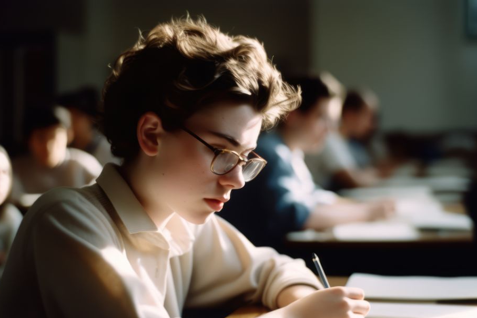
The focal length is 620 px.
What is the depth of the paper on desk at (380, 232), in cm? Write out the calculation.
Opposite edges: (331, 231), (418, 231)
Physical size ≈ 32.5 cm
Size in pixels = 418 - 331 = 87 px
Depth = focal length × physical size / size in pixels = 620 × 32.5 / 87 = 231.6 cm
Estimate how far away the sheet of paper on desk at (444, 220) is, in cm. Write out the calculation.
Opposite edges: (407, 219), (472, 222)
Physical size ≈ 25.8 cm
Size in pixels = √((472 - 407)² + (222 - 219)²) = 65 px
Depth = focal length × physical size / size in pixels = 620 × 25.8 / 65 = 246.1 cm
